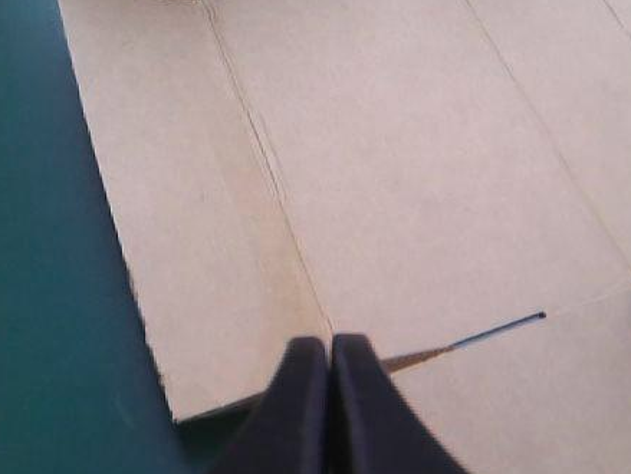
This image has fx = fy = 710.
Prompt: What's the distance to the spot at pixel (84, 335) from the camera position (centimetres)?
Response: 36.2 cm

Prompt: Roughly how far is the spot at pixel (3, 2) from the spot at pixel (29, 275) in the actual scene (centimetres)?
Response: 19.3 cm

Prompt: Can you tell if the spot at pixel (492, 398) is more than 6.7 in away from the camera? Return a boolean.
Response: true

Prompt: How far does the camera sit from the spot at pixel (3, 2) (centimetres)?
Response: 45.1 cm

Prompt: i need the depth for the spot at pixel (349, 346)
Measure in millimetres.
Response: 114 mm

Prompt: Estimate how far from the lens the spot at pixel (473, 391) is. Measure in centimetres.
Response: 35.9 cm

